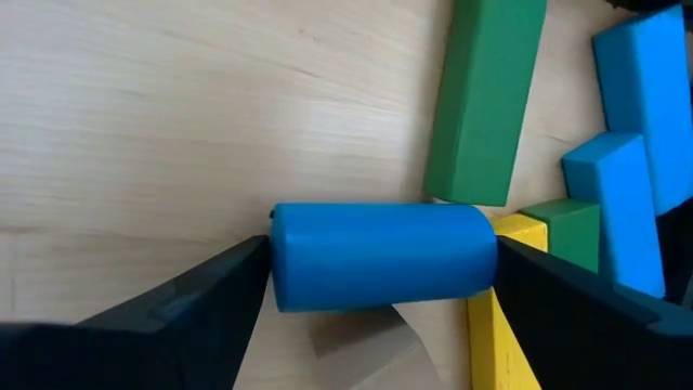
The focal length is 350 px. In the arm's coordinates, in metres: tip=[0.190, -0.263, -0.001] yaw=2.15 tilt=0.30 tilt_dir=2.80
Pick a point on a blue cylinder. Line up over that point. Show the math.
Blue cylinder: pixel (381, 257)
Where the gripper would land: (378, 251)
Gap right in the picture ≈ -0.005 m
Gap up in the picture ≈ 0.006 m
Picture right, in the arm's axes = (cos(yaw), sin(yaw)) = (cos(2.15), sin(2.15)) = (-0.547, 0.837)
Picture up, in the arm's axes = (-sin(yaw), cos(yaw)) = (-0.837, -0.547)
Move = gap right × picture right + gap up × picture up = -0.005 × (-0.547, 0.837) + 0.006 × (-0.837, -0.547) = (-0.002, -0.007) m
New position = tip + move = (0.190, -0.263) + (-0.002, -0.007) = (0.188, -0.270) m
Distance to move = √((-0.002)² + (-0.007)²) = 0.007 m
Lined up before the move (within 0.02 m)? 0.007 < 0.02, so yes
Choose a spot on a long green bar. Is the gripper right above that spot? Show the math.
Long green bar: pixel (484, 98)
Where the gripper would land: (378, 251)
Gap right in the picture ≈ 0.031 m
Gap up in the picture ≈ 0.046 m
Picture right, in the arm's axes = (cos(yaw), sin(yaw)) = (cos(2.15), sin(2.15)) = (-0.547, 0.837)
Picture up, in the arm's axes = (-sin(yaw), cos(yaw)) = (-0.837, -0.547)
Move = gap right × picture right + gap up × picture up = 0.031 × (-0.547, 0.837) + 0.046 × (-0.837, -0.547) = (-0.055, 0.001) m
New position = tip + move = (0.190, -0.263) + (-0.055, 0.001) = (0.135, -0.262) m
Distance to move = √((-0.055)² + 0.001²) = 0.055 m
Lined up (within 0.02 m)? 0.055 ≥ 0.02, so no
